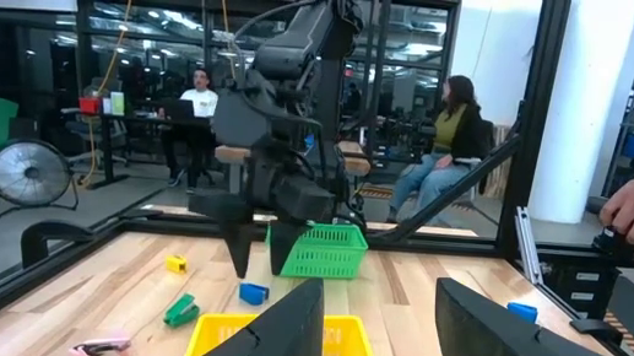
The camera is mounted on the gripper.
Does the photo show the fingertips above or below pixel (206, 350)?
above

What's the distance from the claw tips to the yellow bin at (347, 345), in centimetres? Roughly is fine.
30

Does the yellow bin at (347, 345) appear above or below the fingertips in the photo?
below

